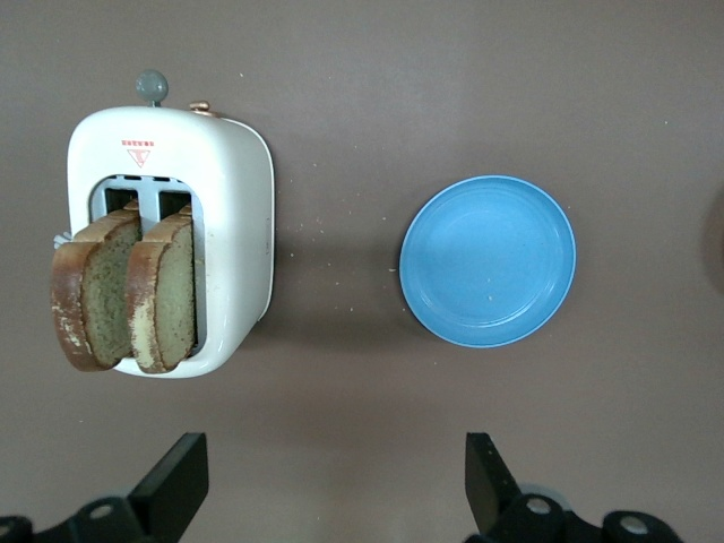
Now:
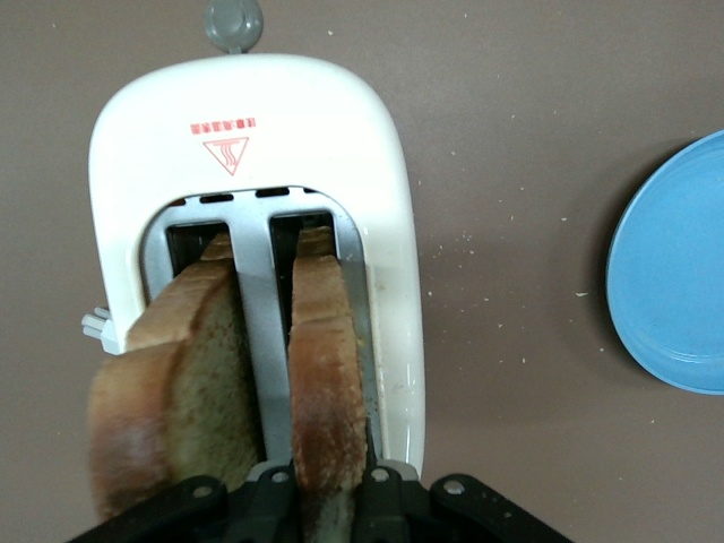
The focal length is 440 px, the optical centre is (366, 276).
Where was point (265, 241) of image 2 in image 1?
[156, 203]
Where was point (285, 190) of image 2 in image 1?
[168, 179]
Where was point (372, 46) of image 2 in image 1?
[268, 87]
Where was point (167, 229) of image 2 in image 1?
[106, 189]
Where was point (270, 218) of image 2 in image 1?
[160, 192]
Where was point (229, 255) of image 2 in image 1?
[137, 208]
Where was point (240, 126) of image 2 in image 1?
[146, 144]
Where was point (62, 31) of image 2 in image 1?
[63, 43]
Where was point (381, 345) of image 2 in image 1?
[209, 265]
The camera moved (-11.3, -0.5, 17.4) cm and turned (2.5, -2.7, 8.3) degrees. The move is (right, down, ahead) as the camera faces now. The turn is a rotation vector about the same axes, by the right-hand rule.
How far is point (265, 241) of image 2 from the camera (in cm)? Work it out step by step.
Match in image 1: (156, 203)
Lens distortion: small
Corrected for the turn = (156, 203) rotated by (-2.5, 2.7, -8.3) degrees = (175, 253)
Shift in x = 175 − 265 = -90 px
Pixels from centre = 175 − 366 = -191 px
Depth = (focal length × move right − pixels from centre × move ahead) / shift = (440 × (-11.3) − (-191) × 17.4) / (-90) = (-4972 − (-3323.4)) / (-90) = -1648.6 / (-90) = 18.3 cm
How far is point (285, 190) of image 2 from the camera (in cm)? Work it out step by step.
Match in image 1: (168, 179)
Lens distortion: small
Corrected for the turn = (168, 179) rotated by (-2.5, 2.7, -8.3) degrees = (184, 228)
Shift in x = 184 − 285 = -101 px
Pixels from centre = 184 − 366 = -182 px
Depth = (focal length × move right − pixels from centre × move ahead) / shift = (440 × (-11.3) − (-182) × 17.4) / (-101) = (-4972 − (-3166.8)) / (-101) = -1805.2 / (-101) = 17.9 cm
